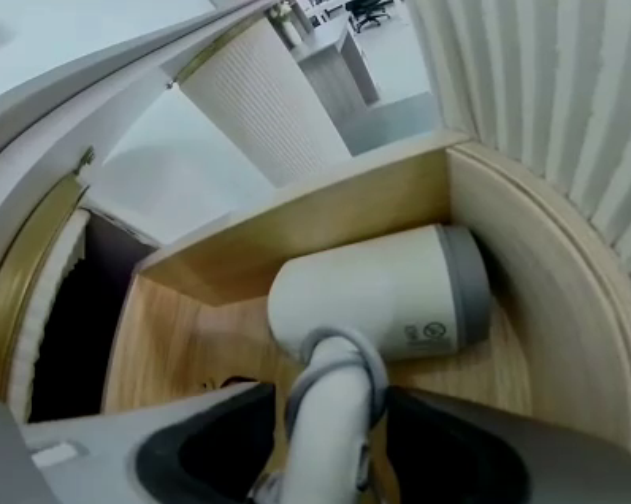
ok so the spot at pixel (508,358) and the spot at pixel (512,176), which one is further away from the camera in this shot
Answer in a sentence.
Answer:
Of the spot at pixel (508,358) and the spot at pixel (512,176), the more remote from the camera is the spot at pixel (508,358).
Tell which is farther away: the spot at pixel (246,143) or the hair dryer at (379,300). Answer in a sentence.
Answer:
Checking the spot at pixel (246,143) against the hair dryer at (379,300), the farther from the camera turns out to be the spot at pixel (246,143).
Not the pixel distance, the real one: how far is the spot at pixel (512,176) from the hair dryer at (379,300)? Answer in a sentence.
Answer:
The Euclidean distance from the spot at pixel (512,176) to the hair dryer at (379,300) measures 78 mm.
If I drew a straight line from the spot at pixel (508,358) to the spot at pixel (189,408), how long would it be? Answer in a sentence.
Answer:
The distance from the spot at pixel (508,358) to the spot at pixel (189,408) is 168 mm.
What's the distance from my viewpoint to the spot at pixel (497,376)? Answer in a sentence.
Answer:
The spot at pixel (497,376) sits 112 mm from the camera.
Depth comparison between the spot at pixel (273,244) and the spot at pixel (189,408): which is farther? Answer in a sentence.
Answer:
As for the spot at pixel (273,244) and the spot at pixel (189,408), the farther away is the spot at pixel (273,244).
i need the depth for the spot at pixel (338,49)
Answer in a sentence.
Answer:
As far as I can tell, the spot at pixel (338,49) is 1086 mm from the camera.
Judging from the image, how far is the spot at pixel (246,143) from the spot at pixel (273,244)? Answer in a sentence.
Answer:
The actual distance between the spot at pixel (246,143) and the spot at pixel (273,244) is close to 591 mm.
